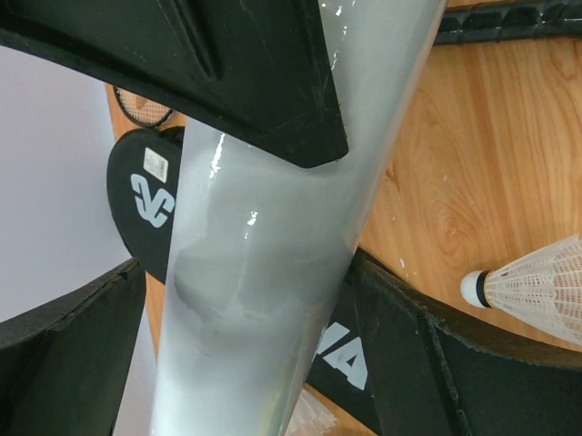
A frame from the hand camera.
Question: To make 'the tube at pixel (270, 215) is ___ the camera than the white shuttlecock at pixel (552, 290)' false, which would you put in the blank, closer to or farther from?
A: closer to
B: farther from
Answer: B

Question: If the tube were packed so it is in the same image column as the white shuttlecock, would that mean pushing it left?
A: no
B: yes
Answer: A

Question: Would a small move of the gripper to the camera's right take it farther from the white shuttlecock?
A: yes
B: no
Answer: B

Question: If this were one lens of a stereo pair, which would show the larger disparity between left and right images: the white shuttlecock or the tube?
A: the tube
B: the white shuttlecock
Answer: A

